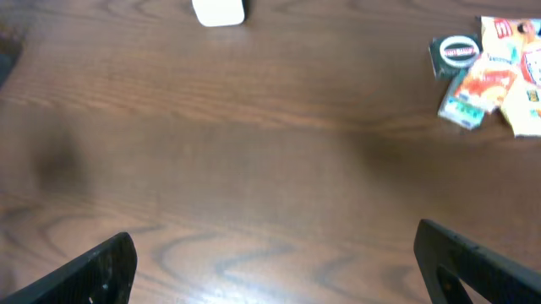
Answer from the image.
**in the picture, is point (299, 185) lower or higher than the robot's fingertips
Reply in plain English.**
Point (299, 185) is higher in the picture.

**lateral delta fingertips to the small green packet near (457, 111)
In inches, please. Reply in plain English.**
Seen from the wrist camera, the small green packet near (457, 111) is offset from the fingertips by 10.6 inches right.

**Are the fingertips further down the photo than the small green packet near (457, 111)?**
Yes.

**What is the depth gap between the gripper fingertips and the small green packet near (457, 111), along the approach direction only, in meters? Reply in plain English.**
Looking down the gripper's axis, the fingertips are behind the small green packet near (457, 111) by 0.307 meters.

